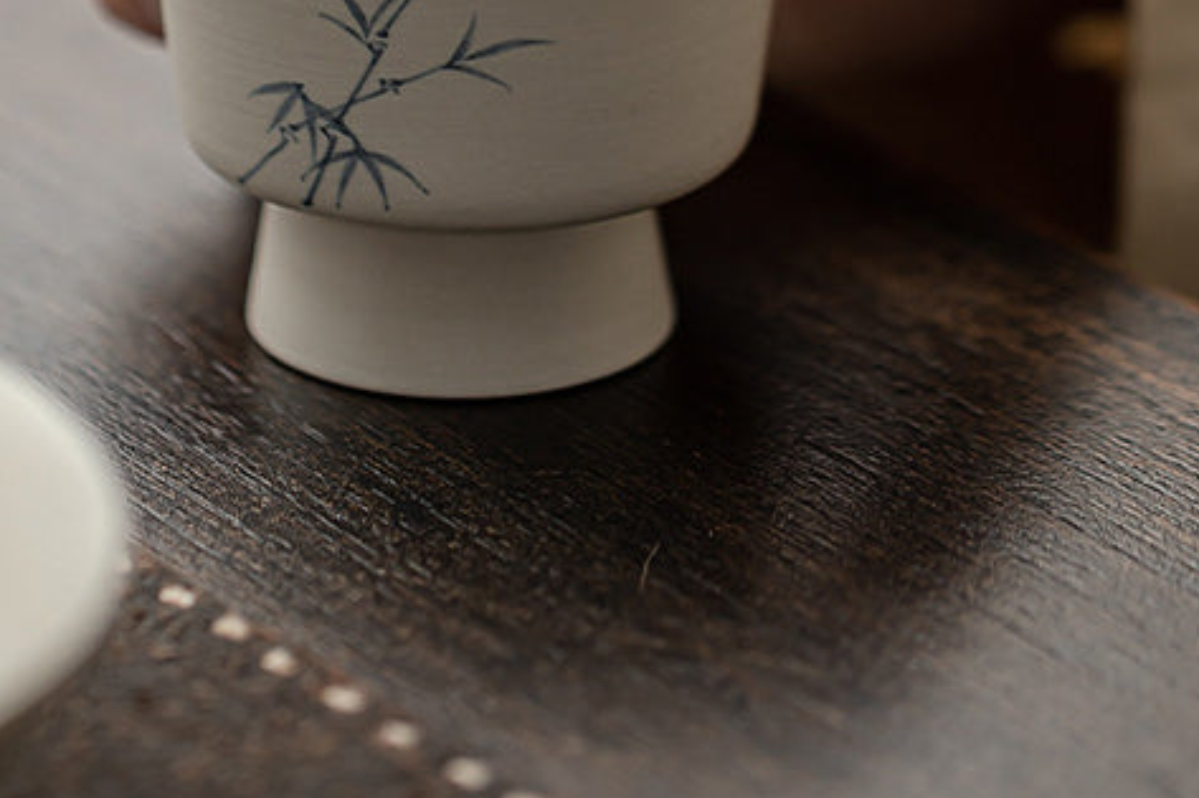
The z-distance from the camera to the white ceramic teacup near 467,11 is 37.5 cm.
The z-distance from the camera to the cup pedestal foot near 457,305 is 39.9 cm.
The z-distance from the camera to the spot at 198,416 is 39.8 cm.
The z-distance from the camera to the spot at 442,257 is 39.8 cm.
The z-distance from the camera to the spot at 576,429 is 39.6 cm.
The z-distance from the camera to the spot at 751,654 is 35.8 cm.
